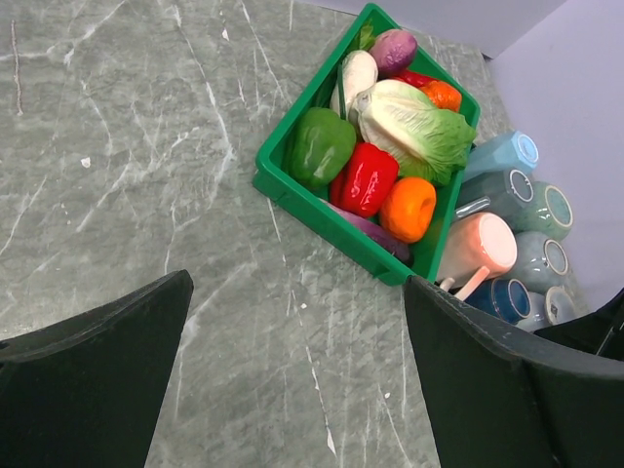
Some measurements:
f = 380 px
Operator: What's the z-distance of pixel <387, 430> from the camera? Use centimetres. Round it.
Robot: 42 cm
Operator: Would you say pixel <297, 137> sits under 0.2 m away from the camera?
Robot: no
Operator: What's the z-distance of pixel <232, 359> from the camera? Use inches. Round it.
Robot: 14 in
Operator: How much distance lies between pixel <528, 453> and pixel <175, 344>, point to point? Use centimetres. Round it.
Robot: 11 cm
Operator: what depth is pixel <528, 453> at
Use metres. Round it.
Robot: 0.07 m
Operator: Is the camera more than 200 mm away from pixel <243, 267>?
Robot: yes
